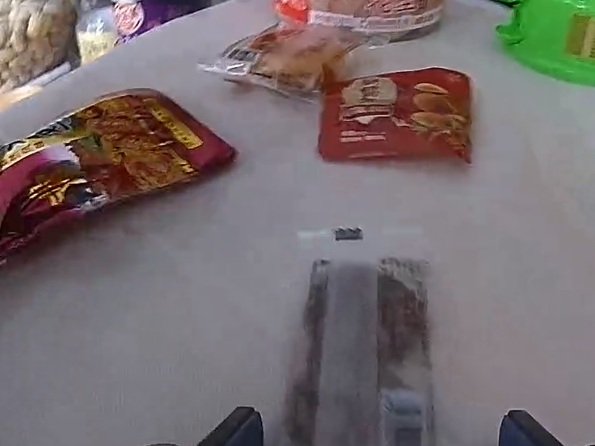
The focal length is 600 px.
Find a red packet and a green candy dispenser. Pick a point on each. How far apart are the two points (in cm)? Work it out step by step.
Red packet: pixel (394, 118), depth: about 26.9 cm
Green candy dispenser: pixel (580, 1), depth: about 32.5 cm
Difference across the image: about 15.0 cm
Depth difference = 32.5 - 26.9 = 5.6 cm
Distance = sqrt(difference across the image^2 + depth difference^2) = sqrt(15.0^2 + 5.6^2) = 16.0 cm
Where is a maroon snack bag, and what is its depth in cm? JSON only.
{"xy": [87, 170], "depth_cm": 23.0}
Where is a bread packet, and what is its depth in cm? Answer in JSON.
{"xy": [289, 57], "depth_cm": 29.6}
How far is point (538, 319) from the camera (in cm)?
20.5
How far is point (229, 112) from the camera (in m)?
0.290
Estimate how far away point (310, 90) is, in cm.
29.6
